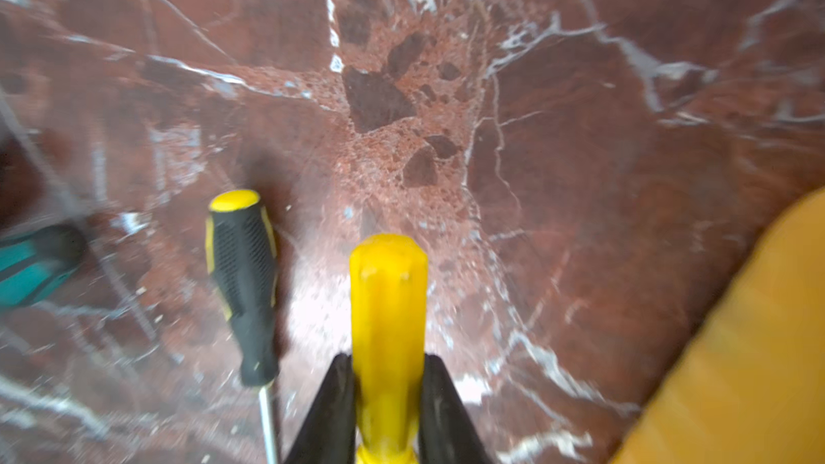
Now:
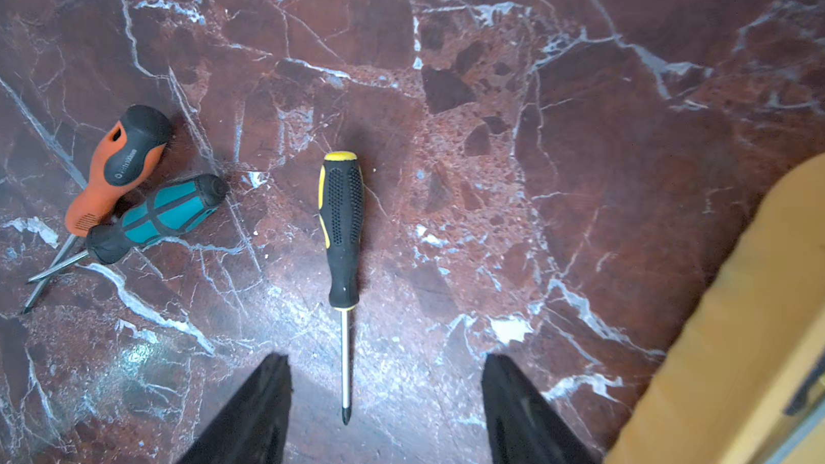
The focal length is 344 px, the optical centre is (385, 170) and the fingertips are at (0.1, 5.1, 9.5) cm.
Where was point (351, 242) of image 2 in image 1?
[260, 311]
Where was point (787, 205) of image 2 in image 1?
[800, 255]
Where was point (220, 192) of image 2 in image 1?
[77, 248]
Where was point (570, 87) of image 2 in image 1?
[538, 96]
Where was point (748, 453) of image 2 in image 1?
out of view
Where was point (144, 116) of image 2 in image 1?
out of view
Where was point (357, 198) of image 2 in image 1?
[260, 256]
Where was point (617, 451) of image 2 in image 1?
out of view
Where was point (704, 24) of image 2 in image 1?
[708, 10]
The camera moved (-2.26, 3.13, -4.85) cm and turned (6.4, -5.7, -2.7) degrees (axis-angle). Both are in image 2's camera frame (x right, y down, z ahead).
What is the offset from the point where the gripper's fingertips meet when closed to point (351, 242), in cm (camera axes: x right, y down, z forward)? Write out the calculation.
In image 1: (260, 311)
Lens distortion: small
Corrected for the turn = (260, 311) rotated by (-6.4, 5.7, 2.7) degrees = (285, 347)
Shift in y = 347 − 242 = 105 px
Pixels from centre = 347 − 170 = 177 px
Depth = (focal length × move down − pixels from centre × move ahead) / shift = (344 × 3.13 − 177 × (-4.85)) / 105 = (1076.72 − (-858.45)) / 105 = 1935.17 / 105 = 18.4 cm
Right of the camera ≈ -1.8 cm
Down from the camera ≈ 3.6 cm
From the fingertips = (right, down, depth) − fingertips = (-1.8, 3.6, 18.4) − (0.1, 5.1, 9.5) = (-1.9, -1.5, 8.9) cm
If I closed now, would that point be between the fingertips? no
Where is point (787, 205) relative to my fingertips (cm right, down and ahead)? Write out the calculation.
In image 1: (800, 255)
Lens distortion: small
Corrected for the turn = (800, 255) rotated by (-6.4, 5.7, 2.7) degrees = (911, 338)
Shift in y = 338 − 205 = 133 px
Pixels from centre = 338 − 170 = 168 px
Depth = (focal length × move down − pixels from centre × move ahead) / shift = (344 × 3.13 − 168 × (-4.85)) / 133 = (1076.72 − (-814.8)) / 133 = 1891.52 / 133 = 14.2 cm
Right of the camera = (x − centre x) × depth / focal length = (787 − 385) × 14.2 / 344 = 16.6 cm
Down from the camera = (y − centre y) × depth / focal length = (205 − 170) × 14.2 / 344 = 1.4 cm
From the fingertips = (right, down, depth) − fingertips = (16.6, 1.4, 14.2) − (0.1, 5.1, 9.5) = (16.5, -3.7, 4.7) cm
If I closed now, would that point be between the fingertips? no
